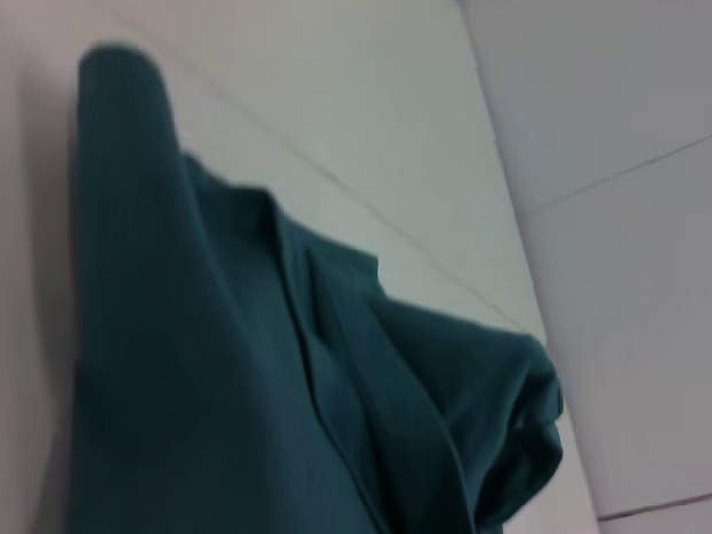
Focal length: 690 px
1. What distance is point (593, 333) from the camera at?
82.1cm
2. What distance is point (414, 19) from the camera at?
79.0cm
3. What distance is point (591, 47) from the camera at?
93.3cm
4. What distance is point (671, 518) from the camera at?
71.8cm
